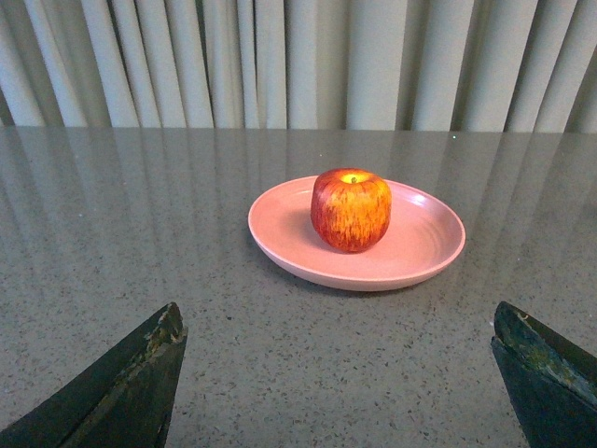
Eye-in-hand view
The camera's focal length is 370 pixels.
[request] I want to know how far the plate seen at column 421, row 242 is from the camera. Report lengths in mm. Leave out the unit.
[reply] 348
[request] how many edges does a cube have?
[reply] 12 edges
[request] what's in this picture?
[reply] a red and yellow apple sits on a pink plate on a grey speckled surface, with a dark gripper's fingers poking in at the bottom corners.
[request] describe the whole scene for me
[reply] a pink plate with a reddish apple on it rests on a grey speckled tabletop. behind it is a pale curtain with vertical folds. two dark gripper fingers reach in from the lower left and lower right corners.
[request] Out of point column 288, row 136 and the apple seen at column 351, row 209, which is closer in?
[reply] apple seen at column 351, row 209
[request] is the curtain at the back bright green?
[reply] no, it's white or pale grey
